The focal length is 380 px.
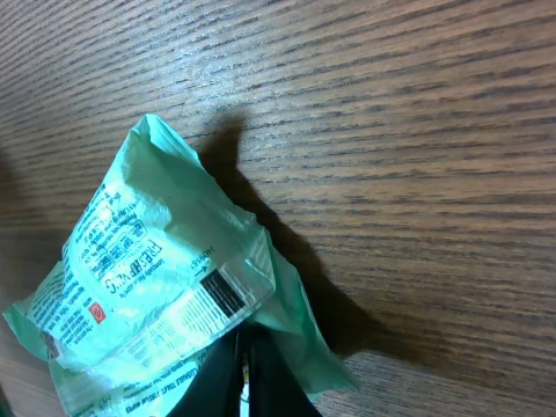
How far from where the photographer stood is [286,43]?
0.084 metres

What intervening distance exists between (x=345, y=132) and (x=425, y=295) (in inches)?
1.56

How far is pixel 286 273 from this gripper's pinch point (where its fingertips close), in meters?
0.021

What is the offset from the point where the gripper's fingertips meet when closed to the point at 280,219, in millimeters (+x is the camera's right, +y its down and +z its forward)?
(9, -32, 2)

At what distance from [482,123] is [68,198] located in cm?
13.5

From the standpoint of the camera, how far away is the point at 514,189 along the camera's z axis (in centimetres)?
7.2

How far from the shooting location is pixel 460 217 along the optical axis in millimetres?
77

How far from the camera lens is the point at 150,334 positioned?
0.097 metres

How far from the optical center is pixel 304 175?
90 mm

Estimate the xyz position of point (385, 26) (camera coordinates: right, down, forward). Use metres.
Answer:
(0.021, -0.035, 0.075)

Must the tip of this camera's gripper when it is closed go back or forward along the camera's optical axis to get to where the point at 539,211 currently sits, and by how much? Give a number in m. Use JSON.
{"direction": "back", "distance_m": 0.023}

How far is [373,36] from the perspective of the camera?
75 mm

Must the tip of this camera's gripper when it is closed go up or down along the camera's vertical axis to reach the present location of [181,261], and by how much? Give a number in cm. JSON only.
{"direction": "up", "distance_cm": 2.2}

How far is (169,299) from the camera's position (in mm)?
92

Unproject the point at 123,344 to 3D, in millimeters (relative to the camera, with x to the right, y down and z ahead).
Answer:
(-44, 38, 102)

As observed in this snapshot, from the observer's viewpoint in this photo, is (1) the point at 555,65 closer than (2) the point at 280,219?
Yes

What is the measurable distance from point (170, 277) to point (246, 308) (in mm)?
20

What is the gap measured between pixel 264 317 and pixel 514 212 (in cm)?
5.5

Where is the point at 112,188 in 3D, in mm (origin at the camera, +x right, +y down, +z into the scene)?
(-42, -5, 91)

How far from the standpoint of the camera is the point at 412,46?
0.239ft

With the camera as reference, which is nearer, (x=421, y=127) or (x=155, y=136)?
(x=421, y=127)

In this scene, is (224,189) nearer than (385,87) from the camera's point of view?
No

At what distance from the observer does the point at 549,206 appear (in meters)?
0.070

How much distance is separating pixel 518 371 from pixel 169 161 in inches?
3.56
